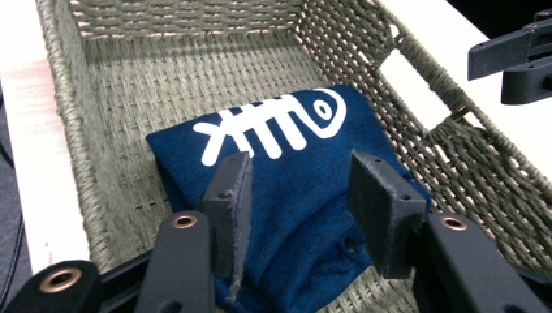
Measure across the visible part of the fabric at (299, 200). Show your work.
True span ≈ 15.5 cm
Edges: (263, 101), (334, 296)
Apparent span = √((334 - 263)² + (296 - 101)²) = 208 px
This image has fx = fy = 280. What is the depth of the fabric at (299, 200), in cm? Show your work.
Depth = focal length × true span / apparent span = 280 × 15.5 / 208 = 20.9 cm
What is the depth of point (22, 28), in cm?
27.7
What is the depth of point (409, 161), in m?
0.28
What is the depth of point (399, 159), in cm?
28.6
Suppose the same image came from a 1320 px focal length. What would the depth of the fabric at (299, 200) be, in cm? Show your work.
Depth = focal length × true span / apparent span = 1320 × 15.5 / 208 = 98.4 cm
